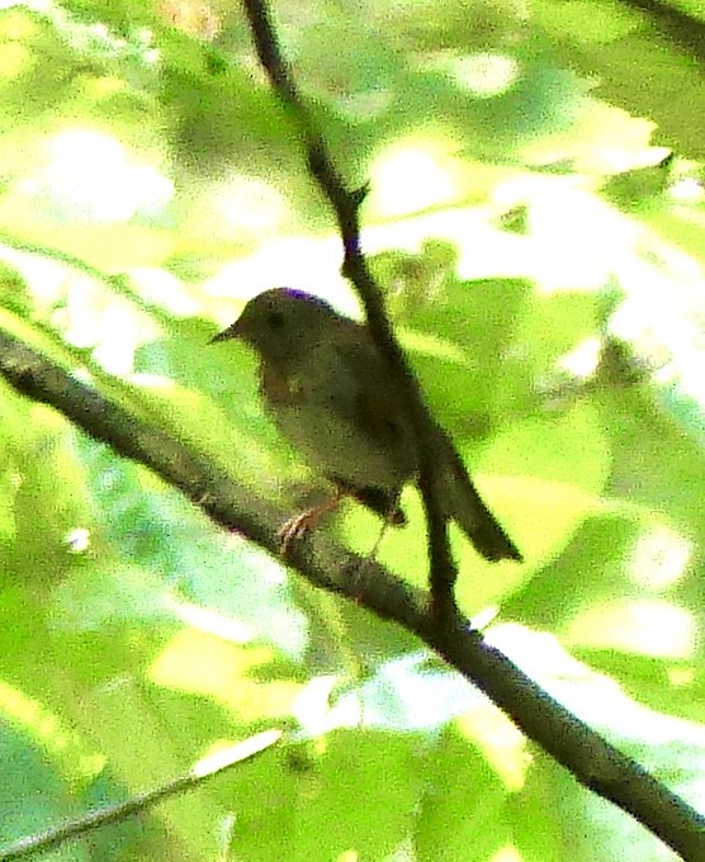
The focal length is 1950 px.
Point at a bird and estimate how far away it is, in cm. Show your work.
Pixel: (350, 417)
Edge pixels: (246, 303), (487, 559)
Size in pixels = √((487 - 246)² + (559 - 303)²) = 352 px
Actual size ≈ 12.7 cm
Distance from the camera = focal length · actual size / size in pixels = 1950 · 12.7 / 352 = 70.4 cm
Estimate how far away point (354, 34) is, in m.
0.775
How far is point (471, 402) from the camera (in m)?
0.725
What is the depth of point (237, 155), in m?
0.755
